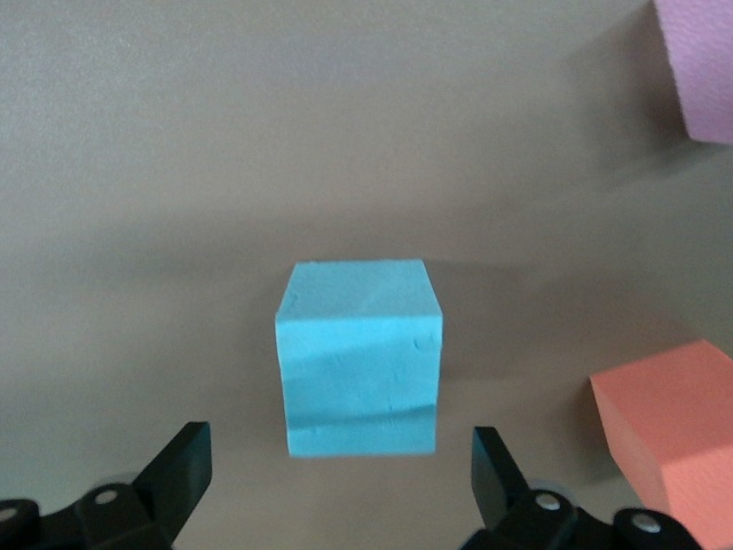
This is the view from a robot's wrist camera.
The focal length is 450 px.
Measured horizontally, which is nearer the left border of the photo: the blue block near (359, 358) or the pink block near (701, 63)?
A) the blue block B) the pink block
A) the blue block
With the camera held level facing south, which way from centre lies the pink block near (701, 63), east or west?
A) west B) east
A) west
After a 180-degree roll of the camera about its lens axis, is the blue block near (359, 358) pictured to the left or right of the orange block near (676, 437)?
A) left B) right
B) right
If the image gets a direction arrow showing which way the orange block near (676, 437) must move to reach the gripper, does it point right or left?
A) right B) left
B) left
